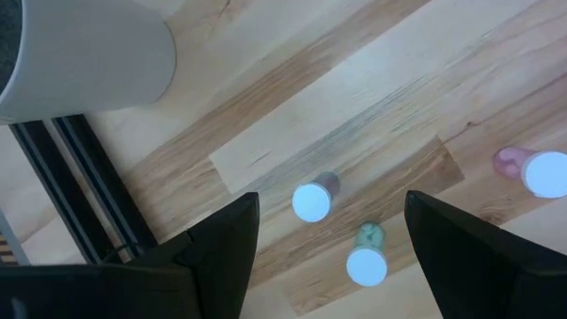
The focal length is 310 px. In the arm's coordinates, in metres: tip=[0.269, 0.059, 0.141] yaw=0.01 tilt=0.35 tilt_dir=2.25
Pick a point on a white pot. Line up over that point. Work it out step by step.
White pot: pixel (85, 45)
Spot straight below the gripper: (357, 161)
Gap right in the picture ≈ -0.166 m
Gap up in the picture ≈ 0.083 m
Picture right, in the arm's axes = (cos(yaw), sin(yaw)) = (cos(0.01), sin(0.01)) = (1.000, 0.010)
Picture up, in the arm's axes = (-sin(yaw), cos(yaw)) = (-0.010, 1.000)
Move = gap right · picture right + gap up · picture up = -0.166 · (1.000, 0.010) + 0.083 · (-0.010, 1.000) = (-0.167, 0.081) m
Target = tip + move = (0.269, 0.059) + (-0.167, 0.081) = (0.102, 0.140) m
Length of the move = √((-0.167)² + 0.081²) = 0.186 m
Lined up to begin with (within 0.02 m)? 0.186 ≥ 0.02, so no
